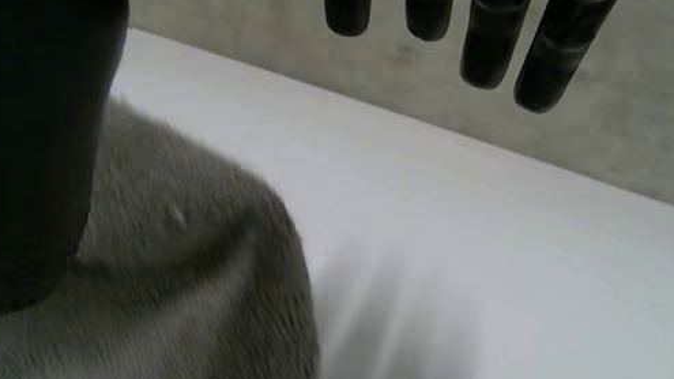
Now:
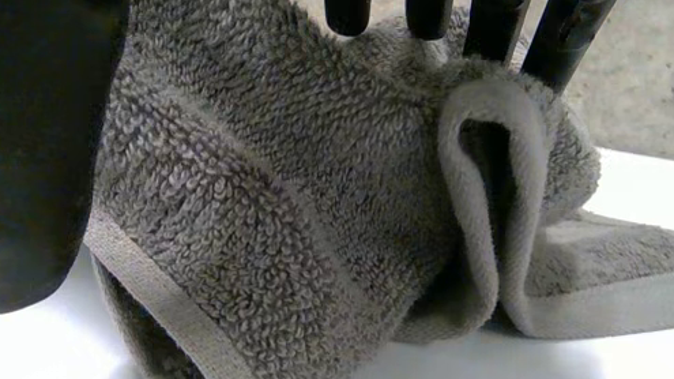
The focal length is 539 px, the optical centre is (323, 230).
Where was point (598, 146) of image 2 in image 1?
[340, 93]
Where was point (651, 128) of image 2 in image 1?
[382, 82]
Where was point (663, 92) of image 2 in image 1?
[392, 50]
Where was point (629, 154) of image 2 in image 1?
[361, 105]
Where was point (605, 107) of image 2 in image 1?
[346, 57]
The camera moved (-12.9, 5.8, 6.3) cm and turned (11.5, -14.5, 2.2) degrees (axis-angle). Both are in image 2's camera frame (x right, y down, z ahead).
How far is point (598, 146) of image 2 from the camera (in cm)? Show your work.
Match in image 1: (340, 93)
Lens distortion: small
Without the rotation = (340, 93) rotated by (-11.5, 14.5, -2.2) degrees = (475, 198)
Shift in x = 475 - 598 = -123 px
Pixels from centre = 475 - 323 = 152 px
Depth = (focal length * move right - pixels from centre * move ahead) / shift = (539 * (-12.9) - 152 * 6.3) / (-123) = (-6953.1 - 957.6) / (-123) = -7910.7 / (-123) = 64.3 cm
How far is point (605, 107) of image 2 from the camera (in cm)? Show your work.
Match in image 1: (346, 57)
Lens distortion: small
Without the rotation = (346, 57) rotated by (-11.5, 14.5, -2.2) degrees = (479, 163)
Shift in x = 479 - 605 = -126 px
Pixels from centre = 479 - 323 = 156 px
Depth = (focal length * move right - pixels from centre * move ahead) / shift = (539 * (-12.9) - 156 * 6.3) / (-126) = (-6953.1 - 982.8) / (-126) = -7935.9 / (-126) = 63.0 cm
